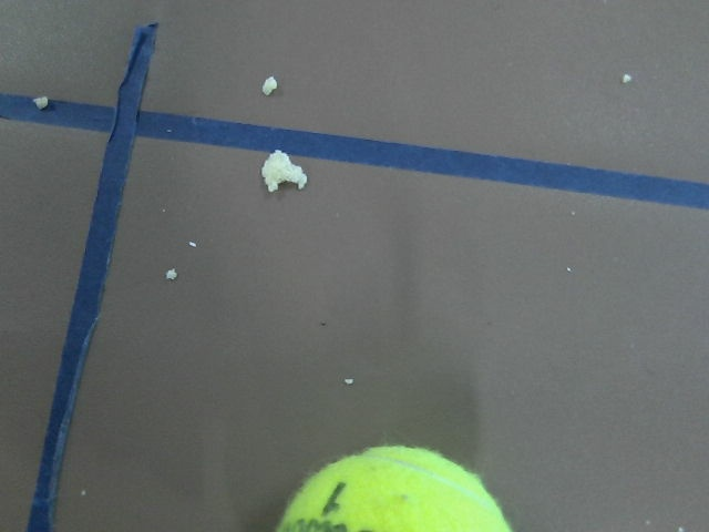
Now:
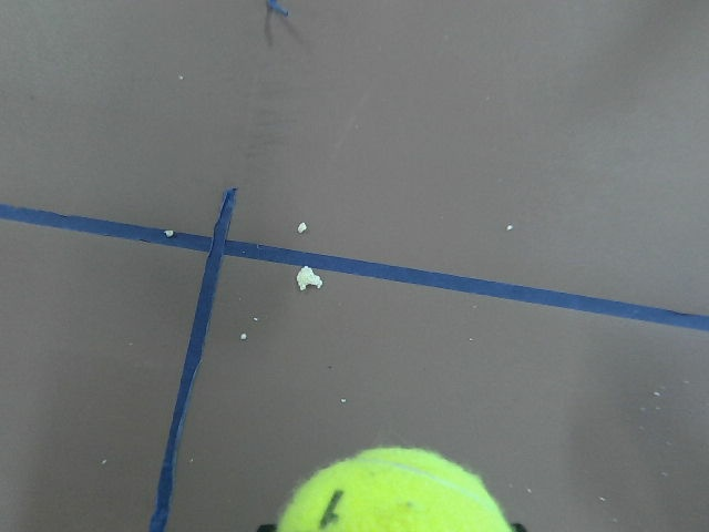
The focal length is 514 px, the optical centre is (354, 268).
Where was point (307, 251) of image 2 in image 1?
[279, 125]
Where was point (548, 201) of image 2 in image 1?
[689, 34]
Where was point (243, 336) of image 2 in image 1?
[170, 274]
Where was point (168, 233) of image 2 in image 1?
[41, 102]
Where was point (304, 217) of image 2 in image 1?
[272, 70]
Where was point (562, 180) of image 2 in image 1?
out of view
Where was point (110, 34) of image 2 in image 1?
out of view
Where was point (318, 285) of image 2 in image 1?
[300, 183]
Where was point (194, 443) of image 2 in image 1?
[88, 463]
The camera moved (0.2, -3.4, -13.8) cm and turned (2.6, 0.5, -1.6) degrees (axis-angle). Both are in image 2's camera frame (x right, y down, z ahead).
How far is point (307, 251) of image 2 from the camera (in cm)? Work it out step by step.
In image 1: (279, 125)
Lens distortion: small
Without the rotation = (279, 125) rotated by (-2.6, -0.5, 1.6) degrees = (279, 148)
Disparity in y = 148 - 251 = -103 px
Pixels from centre = 148 - 268 = -120 px
Depth = (focal length × move down - pixels from centre × move ahead) / disparity = (514 × (-3.4) - (-120) × (-13.8)) / (-103) = (-1747.6 - 1656) / (-103) = -3403.6 / (-103) = 33.0 cm
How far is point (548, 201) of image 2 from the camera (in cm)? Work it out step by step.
In image 1: (689, 34)
Lens distortion: small
Without the rotation = (689, 34) rotated by (-2.6, -0.5, 1.6) degrees = (682, 72)
Disparity in x = 682 - 548 = 134 px
Pixels from centre = 682 - 354 = 328 px
Depth = (focal length × move right - pixels from centre × move ahead) / disparity = (514 × 0.2 - 328 × (-13.8)) / 134 = (102.8 - (-4526.4)) / 134 = 4629.2 / 134 = 34.5 cm
